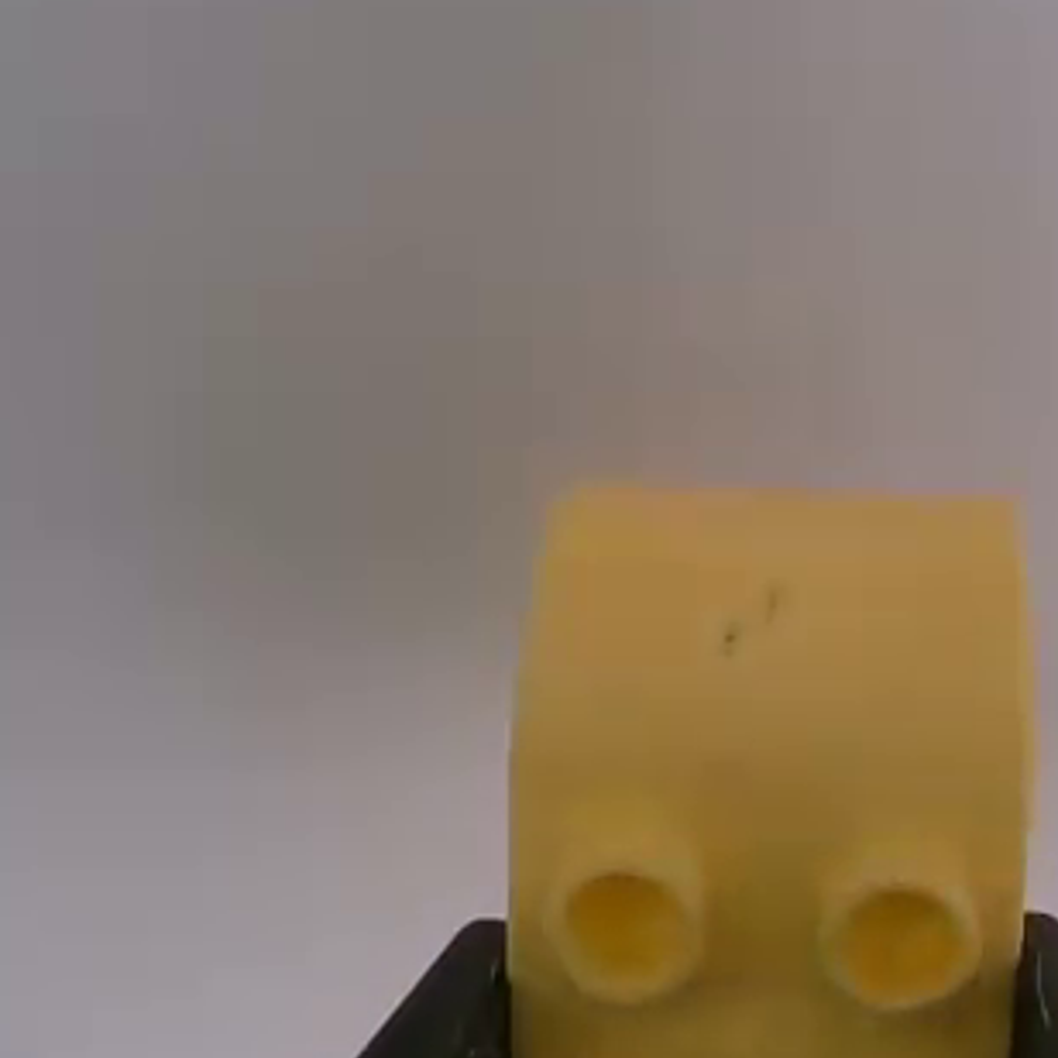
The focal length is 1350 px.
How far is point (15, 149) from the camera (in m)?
0.109
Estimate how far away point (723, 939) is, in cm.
8.4
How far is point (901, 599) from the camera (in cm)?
8.8
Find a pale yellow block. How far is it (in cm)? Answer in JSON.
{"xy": [778, 716], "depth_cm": 8.4}
